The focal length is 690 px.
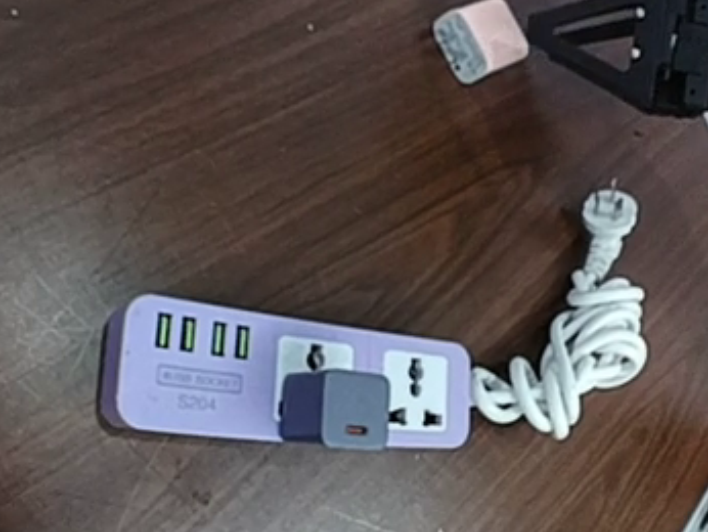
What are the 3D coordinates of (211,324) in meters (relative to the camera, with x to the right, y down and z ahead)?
(-0.053, 0.022, 0.254)

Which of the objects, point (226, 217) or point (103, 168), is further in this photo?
point (226, 217)

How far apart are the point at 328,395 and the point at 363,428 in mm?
18

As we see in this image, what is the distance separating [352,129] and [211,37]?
85 millimetres

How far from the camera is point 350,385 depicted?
242 millimetres

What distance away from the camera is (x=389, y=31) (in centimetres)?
36.9

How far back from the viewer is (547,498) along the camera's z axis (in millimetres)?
365

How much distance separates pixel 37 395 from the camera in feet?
0.79

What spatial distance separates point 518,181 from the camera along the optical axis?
15.76 inches

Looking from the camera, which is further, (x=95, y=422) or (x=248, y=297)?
(x=248, y=297)

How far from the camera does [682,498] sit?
0.43m

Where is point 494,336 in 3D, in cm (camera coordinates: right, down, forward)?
(7.5, 3.8, 36.6)

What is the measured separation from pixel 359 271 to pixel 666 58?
0.602ft

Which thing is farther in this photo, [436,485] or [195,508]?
[436,485]

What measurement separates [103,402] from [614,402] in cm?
30.9

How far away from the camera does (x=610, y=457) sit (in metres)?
0.40

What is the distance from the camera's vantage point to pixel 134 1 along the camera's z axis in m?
0.29

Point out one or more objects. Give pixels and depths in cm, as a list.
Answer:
- purple socket strip (179, 363): 24.4 cm
- blue-grey plug (334, 412): 23.6 cm
